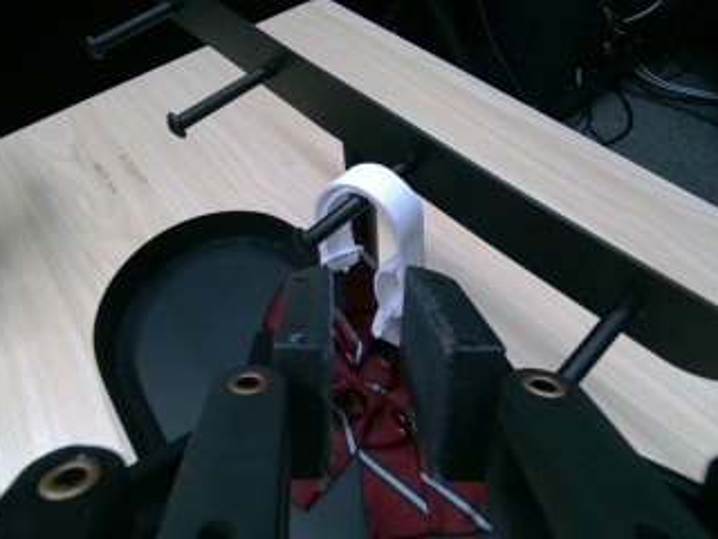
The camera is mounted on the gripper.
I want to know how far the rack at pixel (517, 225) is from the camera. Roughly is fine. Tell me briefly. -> About 13 cm from the camera.
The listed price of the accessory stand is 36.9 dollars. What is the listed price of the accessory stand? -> 36.9 dollars
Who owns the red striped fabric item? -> The photograph does not show who owns the red striped fabric item, so I cannot tell.
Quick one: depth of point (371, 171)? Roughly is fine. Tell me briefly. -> About 13 cm from the camera.
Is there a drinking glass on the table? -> No, there is no drinking glass on the table.
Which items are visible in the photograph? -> Black rack with pegs, striped red fabric, white strap, black tray, gripper, wooden table, cables
